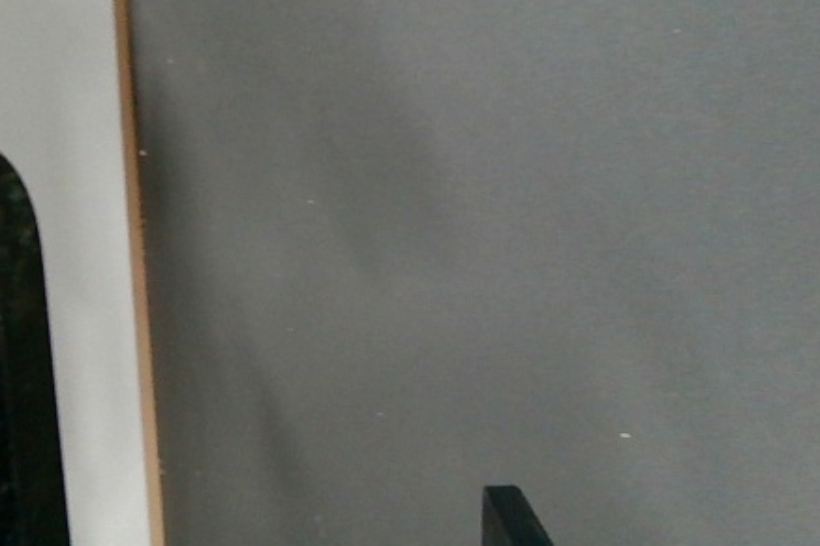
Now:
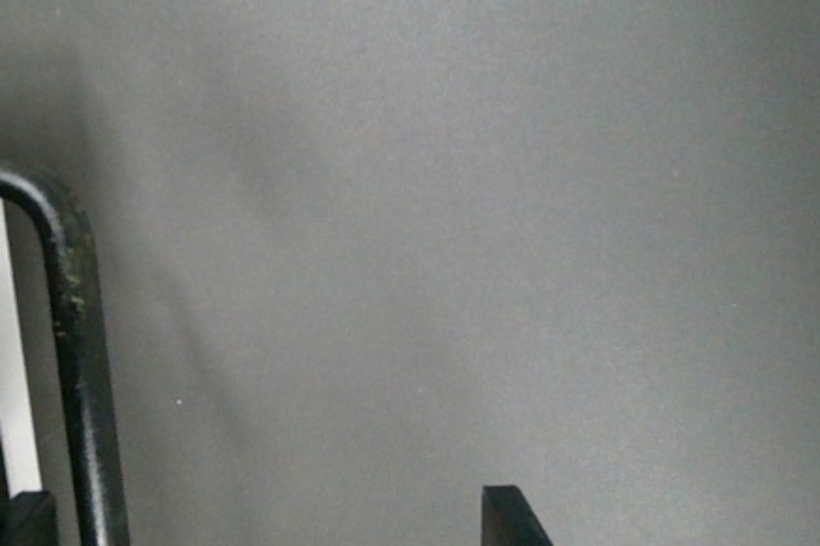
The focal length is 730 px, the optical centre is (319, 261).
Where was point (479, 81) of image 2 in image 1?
out of view
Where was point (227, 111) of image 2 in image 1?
[743, 72]
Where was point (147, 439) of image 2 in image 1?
[573, 480]
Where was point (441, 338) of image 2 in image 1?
out of view
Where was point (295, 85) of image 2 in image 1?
out of view
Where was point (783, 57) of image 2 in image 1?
out of view
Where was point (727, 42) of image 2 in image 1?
out of view
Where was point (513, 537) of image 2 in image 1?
on the gripper
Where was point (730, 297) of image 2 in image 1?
out of view
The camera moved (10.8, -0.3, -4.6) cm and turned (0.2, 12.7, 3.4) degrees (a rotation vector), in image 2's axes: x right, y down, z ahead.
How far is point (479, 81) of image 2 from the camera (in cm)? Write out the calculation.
Match in image 1: out of view, so can't triangulate
Estimated depth ≈ 27.5 cm
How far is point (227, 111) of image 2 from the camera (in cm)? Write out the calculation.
Match in image 1: (743, 72)
Lens distortion: small
With the camera's turn undone = (743, 72) rotated by (-0.2, -12.7, -3.4) degrees = (538, 74)
Shift in x = 538 - 227 = 311 px
Pixels from centre = 538 - 319 = 219 px
Depth = (focal length * move right - pixels from centre * move ahead) / shift = (730 * 10.8 - 219 * (-4.6)) / 311 = (7884 - (-1007.4)) / 311 = 8891.4 / 311 = 28.6 cm
